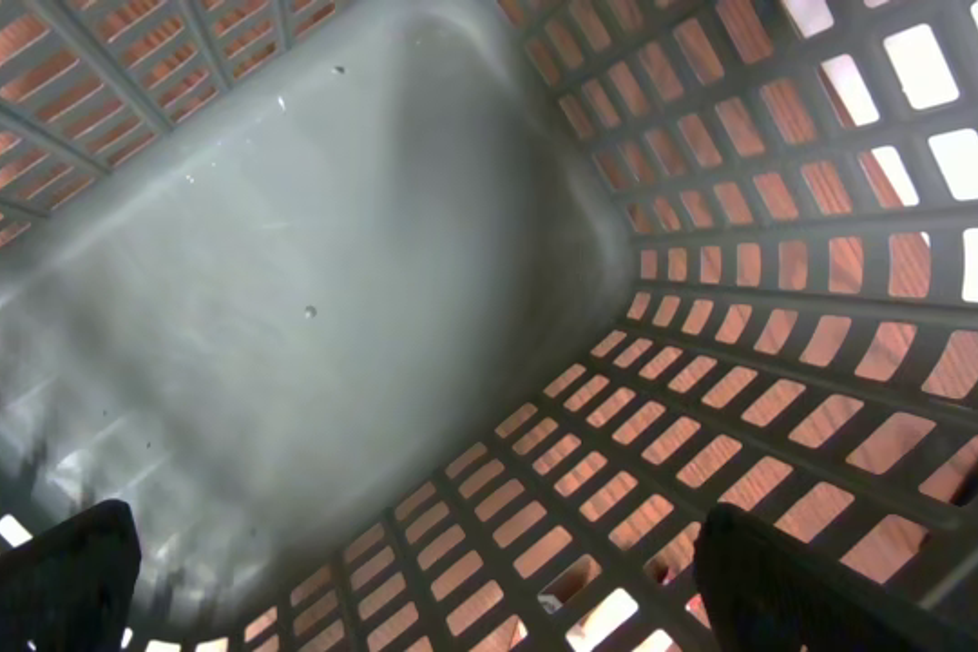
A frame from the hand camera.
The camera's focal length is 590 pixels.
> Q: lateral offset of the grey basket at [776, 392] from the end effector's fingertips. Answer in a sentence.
The side-to-side move that centers the gripper on the grey basket at [776, 392] is 14.1 centimetres right.
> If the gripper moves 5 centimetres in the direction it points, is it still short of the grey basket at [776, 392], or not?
Yep
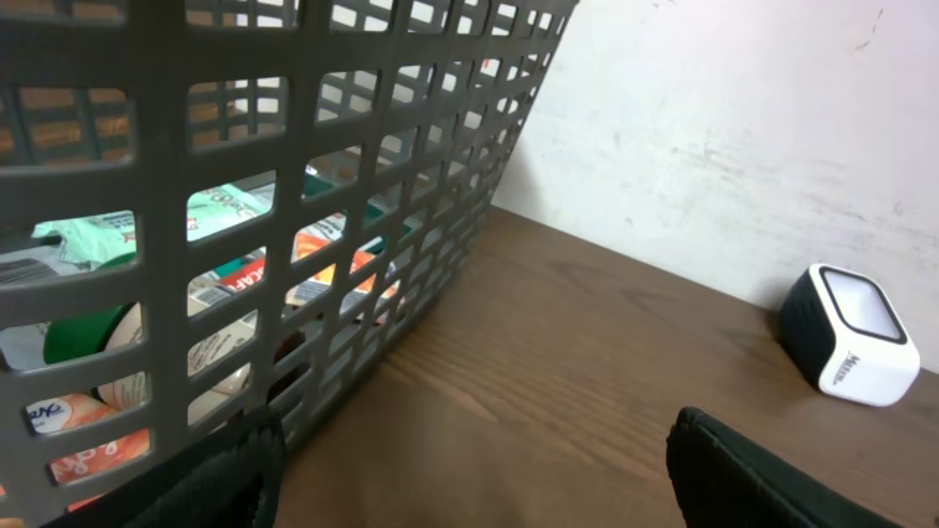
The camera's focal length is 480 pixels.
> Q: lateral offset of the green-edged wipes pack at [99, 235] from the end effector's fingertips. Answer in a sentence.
The side-to-side move that centers the gripper on the green-edged wipes pack at [99, 235] is 22.8 centimetres left.
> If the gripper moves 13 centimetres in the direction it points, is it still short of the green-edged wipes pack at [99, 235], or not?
Yep
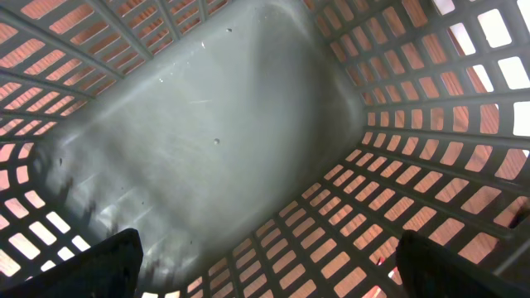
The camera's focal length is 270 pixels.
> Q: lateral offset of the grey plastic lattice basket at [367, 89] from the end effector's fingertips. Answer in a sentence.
The side-to-side move that centers the gripper on the grey plastic lattice basket at [367, 89] is 11.9 centimetres right.
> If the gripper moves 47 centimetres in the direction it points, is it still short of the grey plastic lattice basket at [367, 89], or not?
Nope
